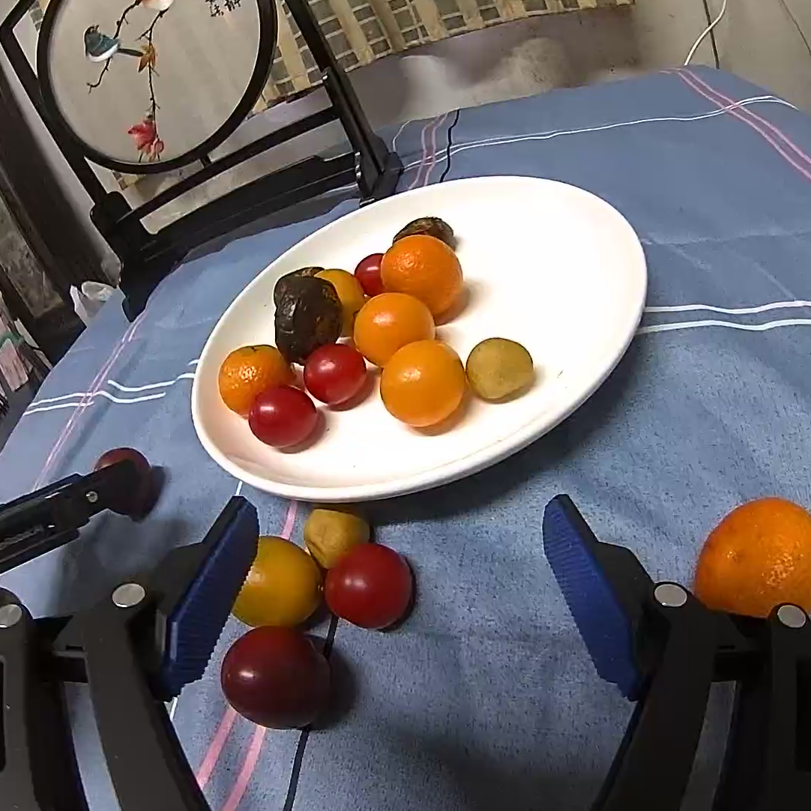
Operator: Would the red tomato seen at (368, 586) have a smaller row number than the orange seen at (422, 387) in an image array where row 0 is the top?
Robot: no
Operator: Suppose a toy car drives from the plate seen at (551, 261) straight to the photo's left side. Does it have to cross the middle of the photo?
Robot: yes
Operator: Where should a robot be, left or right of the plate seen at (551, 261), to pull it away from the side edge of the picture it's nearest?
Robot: left
